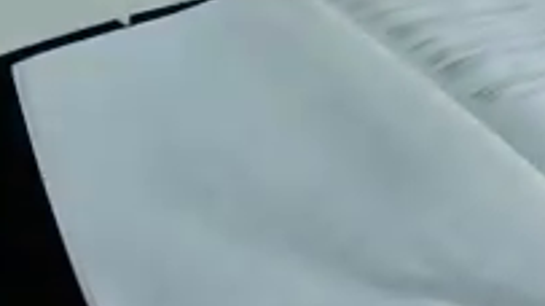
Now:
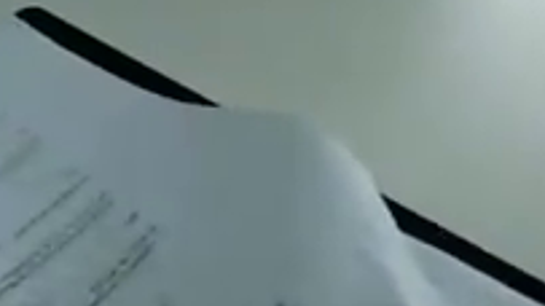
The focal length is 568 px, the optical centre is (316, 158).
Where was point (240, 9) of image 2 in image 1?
out of view
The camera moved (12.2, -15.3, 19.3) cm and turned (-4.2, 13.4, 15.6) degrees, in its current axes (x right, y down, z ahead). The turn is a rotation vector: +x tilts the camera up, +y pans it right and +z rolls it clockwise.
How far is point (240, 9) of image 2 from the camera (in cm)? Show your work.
Match in image 1: out of view, so can't triangulate
Depth ~ 26.7 cm
